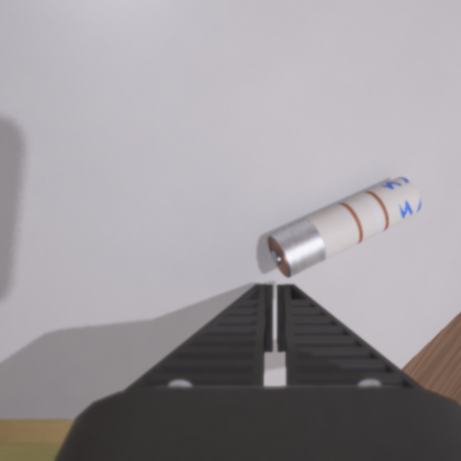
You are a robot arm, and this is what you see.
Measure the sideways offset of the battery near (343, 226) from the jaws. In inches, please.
The left/right gap between the gripper fingers and the battery near (343, 226) measures 0.8 inches to the right.
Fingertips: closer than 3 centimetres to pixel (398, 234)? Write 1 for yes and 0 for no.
0
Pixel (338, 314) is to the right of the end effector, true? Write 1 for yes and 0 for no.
1
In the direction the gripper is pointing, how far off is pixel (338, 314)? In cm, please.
The forward offset of pixel (338, 314) from the gripper's fingertips along the gripper's axis is 2.3 centimetres.
